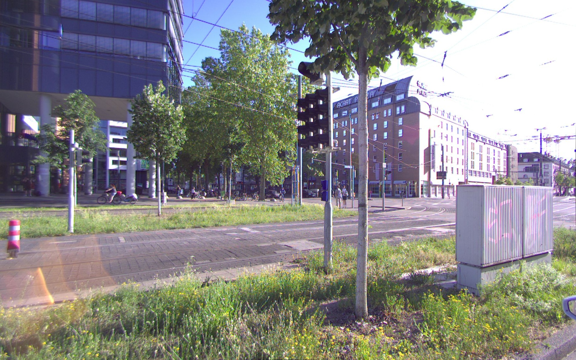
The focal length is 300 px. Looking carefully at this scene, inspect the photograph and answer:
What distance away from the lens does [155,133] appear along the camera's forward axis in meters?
14.3

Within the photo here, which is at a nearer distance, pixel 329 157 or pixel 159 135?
pixel 329 157

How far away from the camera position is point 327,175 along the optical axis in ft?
19.2

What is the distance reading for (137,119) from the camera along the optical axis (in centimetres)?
1437

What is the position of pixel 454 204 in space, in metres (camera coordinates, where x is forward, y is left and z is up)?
(4.28, -2.38, -0.32)

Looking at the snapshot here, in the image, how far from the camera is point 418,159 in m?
69.1

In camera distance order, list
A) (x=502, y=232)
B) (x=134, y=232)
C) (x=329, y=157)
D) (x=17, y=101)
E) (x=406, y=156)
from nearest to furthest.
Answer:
(x=502, y=232) → (x=329, y=157) → (x=134, y=232) → (x=17, y=101) → (x=406, y=156)

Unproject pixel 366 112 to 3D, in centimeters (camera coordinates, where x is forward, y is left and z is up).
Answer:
(320, -83, 73)

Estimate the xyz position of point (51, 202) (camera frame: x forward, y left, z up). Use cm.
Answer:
(2424, 1958, -161)

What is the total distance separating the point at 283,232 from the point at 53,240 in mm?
6768

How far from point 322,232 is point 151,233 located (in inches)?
230

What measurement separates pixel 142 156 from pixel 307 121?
11441 mm

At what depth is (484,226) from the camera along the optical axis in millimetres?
4107

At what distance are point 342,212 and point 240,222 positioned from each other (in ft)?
25.0

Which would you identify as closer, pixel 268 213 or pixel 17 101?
pixel 268 213

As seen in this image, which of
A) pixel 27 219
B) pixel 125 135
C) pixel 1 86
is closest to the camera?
pixel 27 219

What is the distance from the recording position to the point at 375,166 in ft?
240

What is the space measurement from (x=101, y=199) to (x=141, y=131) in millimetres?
15370

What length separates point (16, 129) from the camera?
1401 inches

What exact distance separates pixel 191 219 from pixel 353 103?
37.1ft

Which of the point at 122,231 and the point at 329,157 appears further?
the point at 122,231

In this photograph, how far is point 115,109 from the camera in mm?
34470

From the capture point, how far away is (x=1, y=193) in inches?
1034
